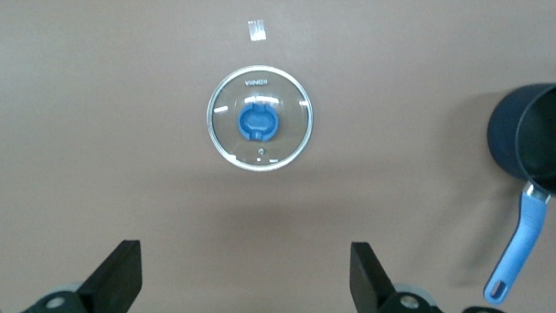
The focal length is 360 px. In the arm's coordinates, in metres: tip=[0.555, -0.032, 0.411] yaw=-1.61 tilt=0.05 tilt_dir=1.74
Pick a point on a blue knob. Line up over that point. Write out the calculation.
Blue knob: pixel (258, 117)
Spot straight below the gripper: (276, 130)
Gap right in the picture ≈ -0.027 m
Gap up in the picture ≈ 0.020 m
Picture right, in the arm's axes = (cos(yaw), sin(yaw)) = (cos(-1.61), sin(-1.61)) = (-0.039, -0.999)
Picture up, in the arm's axes = (-sin(yaw), cos(yaw)) = (0.999, -0.039)
Move = gap right · picture right + gap up · picture up = -0.027 · (-0.039, -0.999) + 0.020 · (0.999, -0.039) = (0.021, 0.026) m
New position = tip + move = (0.555, -0.032) + (0.021, 0.026) = (0.576, -0.006) m
Distance to move = √(0.021² + 0.026²) = 0.033 m
Lined up before moving (within 0.02 m)? 0.033 ≥ 0.02, so no
